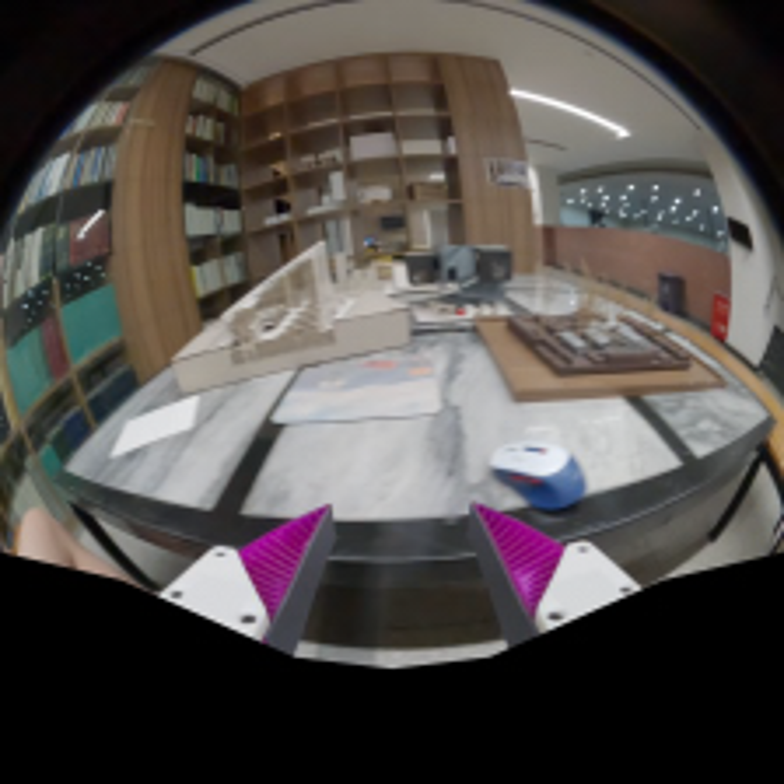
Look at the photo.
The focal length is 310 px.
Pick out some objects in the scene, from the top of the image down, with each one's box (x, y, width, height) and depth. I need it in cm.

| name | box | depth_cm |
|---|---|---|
| wooden bookshelf | [186, 70, 62, 252] | 218.3 |
| white architectural model | [172, 242, 238, 150] | 61.5 |
| dark brown architectural model | [508, 315, 182, 59] | 51.1 |
| brown wooden board | [476, 318, 248, 84] | 47.9 |
| mouse pad | [273, 354, 168, 70] | 51.7 |
| white paper sheet | [112, 396, 88, 62] | 48.2 |
| blue and white computer mouse | [490, 441, 94, 70] | 24.8 |

